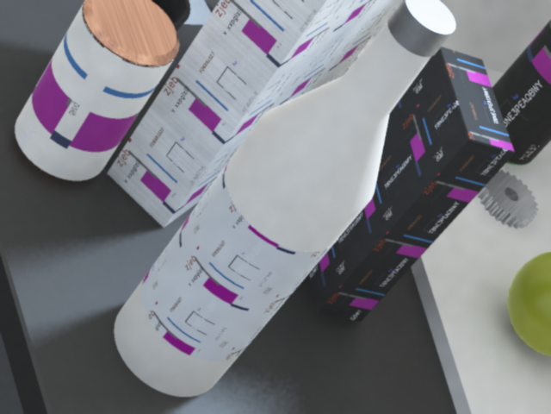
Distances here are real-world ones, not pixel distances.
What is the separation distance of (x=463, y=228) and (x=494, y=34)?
22.3cm

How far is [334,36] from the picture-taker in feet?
3.17

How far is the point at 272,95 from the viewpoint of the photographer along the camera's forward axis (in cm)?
94.5

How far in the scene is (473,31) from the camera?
1.27 meters

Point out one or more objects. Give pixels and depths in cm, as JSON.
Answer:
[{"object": "box", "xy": [417, 182], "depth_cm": 94.0}, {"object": "bottle", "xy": [272, 213], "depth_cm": 79.4}]

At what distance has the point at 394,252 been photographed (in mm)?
976

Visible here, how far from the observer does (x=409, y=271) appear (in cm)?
109.6

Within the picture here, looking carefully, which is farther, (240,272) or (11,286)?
(11,286)

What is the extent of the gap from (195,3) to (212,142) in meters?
0.20

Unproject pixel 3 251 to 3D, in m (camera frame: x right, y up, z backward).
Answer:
(-0.169, -0.027, -0.909)

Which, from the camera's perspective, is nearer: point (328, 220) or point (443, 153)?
point (328, 220)

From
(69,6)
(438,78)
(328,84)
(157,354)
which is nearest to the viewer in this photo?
(328,84)

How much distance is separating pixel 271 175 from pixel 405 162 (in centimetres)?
19.3

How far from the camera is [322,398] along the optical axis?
96.6 cm

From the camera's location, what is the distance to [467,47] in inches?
50.70

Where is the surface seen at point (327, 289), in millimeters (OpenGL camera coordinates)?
(36, -57, -1010)

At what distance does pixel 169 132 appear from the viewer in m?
0.96

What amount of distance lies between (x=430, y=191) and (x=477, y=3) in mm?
361
